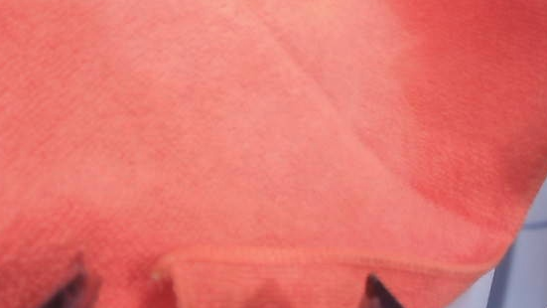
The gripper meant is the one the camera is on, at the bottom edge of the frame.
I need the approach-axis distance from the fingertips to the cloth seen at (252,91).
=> 8.3 centimeters forward.
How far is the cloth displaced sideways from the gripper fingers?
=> Should be 0.3 centimeters right.
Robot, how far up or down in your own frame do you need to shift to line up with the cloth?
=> Target offset 0.6 centimeters up.
